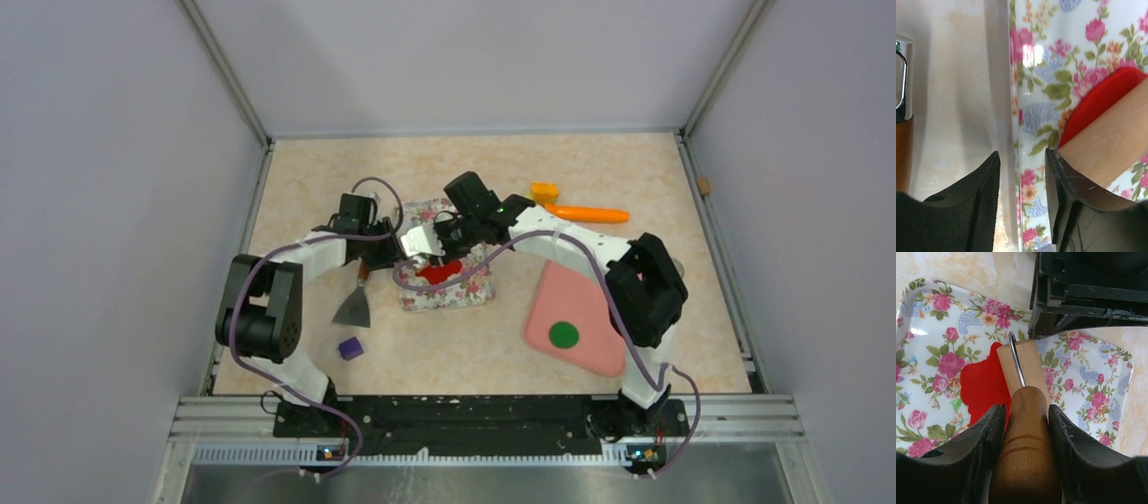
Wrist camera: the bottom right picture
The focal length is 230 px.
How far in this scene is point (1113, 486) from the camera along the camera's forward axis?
4.5 cm

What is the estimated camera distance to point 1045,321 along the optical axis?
0.673ft

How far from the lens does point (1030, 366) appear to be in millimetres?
235

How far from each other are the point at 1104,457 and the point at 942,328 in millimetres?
202

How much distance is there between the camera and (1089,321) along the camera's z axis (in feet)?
0.641

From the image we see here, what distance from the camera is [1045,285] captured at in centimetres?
15.9

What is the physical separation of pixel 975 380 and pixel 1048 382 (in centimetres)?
9.1

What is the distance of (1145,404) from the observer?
1.196 ft

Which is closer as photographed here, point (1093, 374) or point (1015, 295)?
point (1015, 295)

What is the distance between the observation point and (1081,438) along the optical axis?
0.091 meters

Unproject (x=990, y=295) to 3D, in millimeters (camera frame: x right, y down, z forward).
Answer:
(-33, -88, 242)

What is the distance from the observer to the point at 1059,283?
0.143m

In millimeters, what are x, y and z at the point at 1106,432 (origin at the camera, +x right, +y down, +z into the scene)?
(127, 81, 334)

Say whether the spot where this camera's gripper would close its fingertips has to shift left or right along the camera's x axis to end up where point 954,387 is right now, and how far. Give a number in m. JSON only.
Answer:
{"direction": "left", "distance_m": 0.072}

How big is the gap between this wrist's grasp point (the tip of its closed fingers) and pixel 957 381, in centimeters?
11.4

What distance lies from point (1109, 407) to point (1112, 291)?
22.3 cm

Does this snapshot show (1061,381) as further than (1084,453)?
Yes

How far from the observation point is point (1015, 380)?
9.14 inches

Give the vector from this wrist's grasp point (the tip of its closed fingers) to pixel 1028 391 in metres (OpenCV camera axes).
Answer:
(0.002, -0.012, 0.005)

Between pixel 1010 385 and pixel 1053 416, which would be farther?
pixel 1010 385

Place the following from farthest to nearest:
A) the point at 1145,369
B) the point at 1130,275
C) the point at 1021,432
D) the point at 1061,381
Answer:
the point at 1145,369
the point at 1061,381
the point at 1130,275
the point at 1021,432

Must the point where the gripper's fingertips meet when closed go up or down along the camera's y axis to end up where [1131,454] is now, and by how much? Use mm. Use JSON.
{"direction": "down", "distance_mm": 106}

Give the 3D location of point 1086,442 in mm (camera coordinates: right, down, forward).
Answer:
(25, 25, 86)

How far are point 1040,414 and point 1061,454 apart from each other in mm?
37

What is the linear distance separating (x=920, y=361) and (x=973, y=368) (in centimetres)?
5.1

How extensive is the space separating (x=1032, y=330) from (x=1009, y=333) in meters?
0.036

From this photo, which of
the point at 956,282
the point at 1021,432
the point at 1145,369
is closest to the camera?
the point at 1021,432
